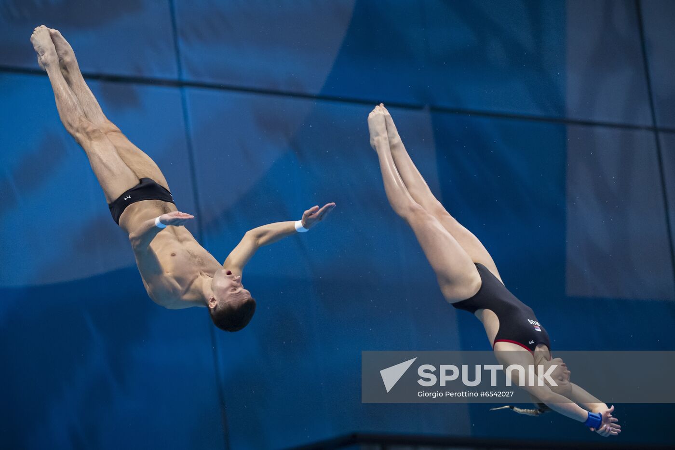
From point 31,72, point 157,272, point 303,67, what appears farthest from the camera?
point 303,67

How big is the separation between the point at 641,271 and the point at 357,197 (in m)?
3.28

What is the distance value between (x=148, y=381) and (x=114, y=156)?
8.41 ft

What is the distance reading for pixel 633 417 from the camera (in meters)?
14.1

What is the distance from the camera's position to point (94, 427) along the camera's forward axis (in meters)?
10.9

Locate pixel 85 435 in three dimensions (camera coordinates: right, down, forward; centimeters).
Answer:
(-187, 156, 1084)

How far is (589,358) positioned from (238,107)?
166 inches

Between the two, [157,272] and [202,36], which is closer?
[157,272]

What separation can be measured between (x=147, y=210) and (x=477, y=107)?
5.78 meters

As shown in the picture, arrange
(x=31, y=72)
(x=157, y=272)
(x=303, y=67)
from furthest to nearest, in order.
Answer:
(x=303, y=67) → (x=31, y=72) → (x=157, y=272)

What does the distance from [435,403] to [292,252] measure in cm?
190

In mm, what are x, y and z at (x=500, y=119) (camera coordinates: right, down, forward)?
(1597, -1032, 14367)

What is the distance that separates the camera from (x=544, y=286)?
1401 cm

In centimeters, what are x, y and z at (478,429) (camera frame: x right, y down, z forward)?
(128, 185, 1331)

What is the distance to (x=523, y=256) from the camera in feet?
45.9

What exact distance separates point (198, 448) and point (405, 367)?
2.34 metres

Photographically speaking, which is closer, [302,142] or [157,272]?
[157,272]

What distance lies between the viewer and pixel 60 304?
1094cm

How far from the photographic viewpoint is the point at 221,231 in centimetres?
1215

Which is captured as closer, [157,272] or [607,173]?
[157,272]

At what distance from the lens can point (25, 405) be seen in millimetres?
10547

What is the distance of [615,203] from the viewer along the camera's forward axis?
1467 centimetres

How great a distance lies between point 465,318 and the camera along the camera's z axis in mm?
13562
